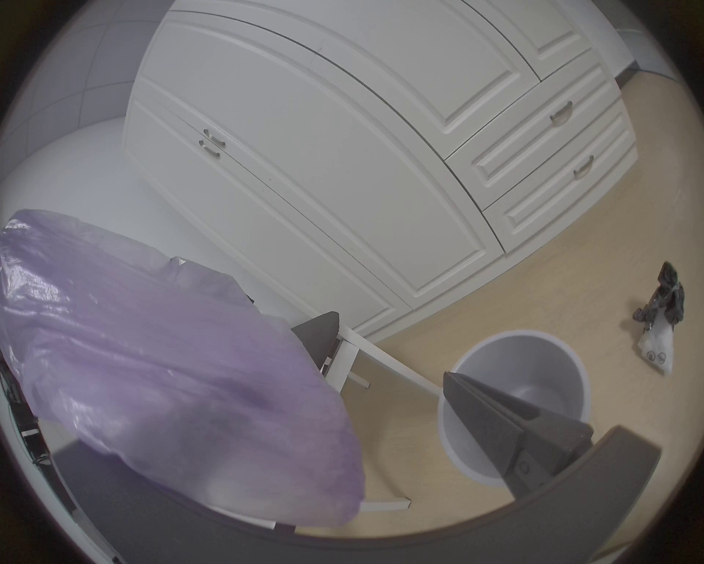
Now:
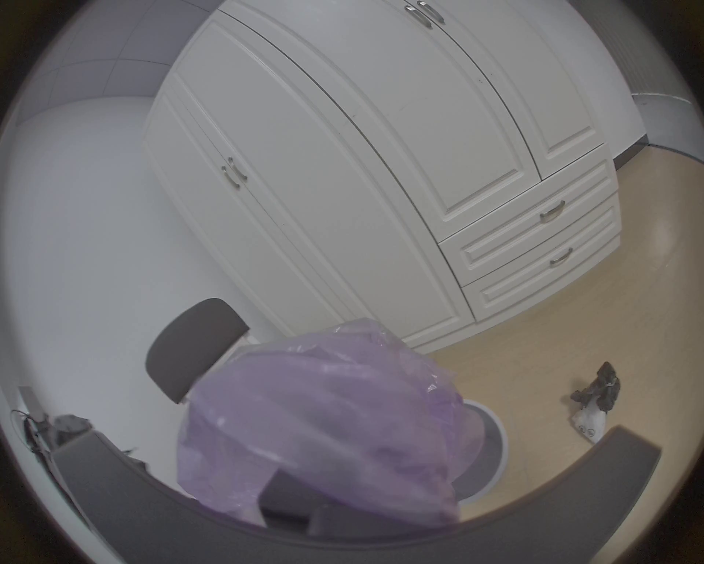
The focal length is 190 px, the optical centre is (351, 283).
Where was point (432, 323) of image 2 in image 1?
[456, 261]
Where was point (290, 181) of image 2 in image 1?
[268, 131]
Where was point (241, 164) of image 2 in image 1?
[218, 132]
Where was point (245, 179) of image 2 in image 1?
[224, 144]
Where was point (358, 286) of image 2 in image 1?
[363, 231]
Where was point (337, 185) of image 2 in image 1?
[317, 121]
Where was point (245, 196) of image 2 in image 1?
[227, 163]
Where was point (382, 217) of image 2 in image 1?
[374, 142]
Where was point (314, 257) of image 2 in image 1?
[309, 208]
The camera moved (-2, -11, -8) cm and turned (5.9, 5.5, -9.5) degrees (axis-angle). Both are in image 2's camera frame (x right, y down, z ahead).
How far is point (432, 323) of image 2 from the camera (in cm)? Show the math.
Same point in image 1: (456, 261)
Lens distortion: too large to triangulate
Depth by eye ≈ 69.5 cm
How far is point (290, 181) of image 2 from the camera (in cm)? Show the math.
Same point in image 1: (268, 131)
Lens distortion: too large to triangulate
Depth by eye ≈ 53.6 cm
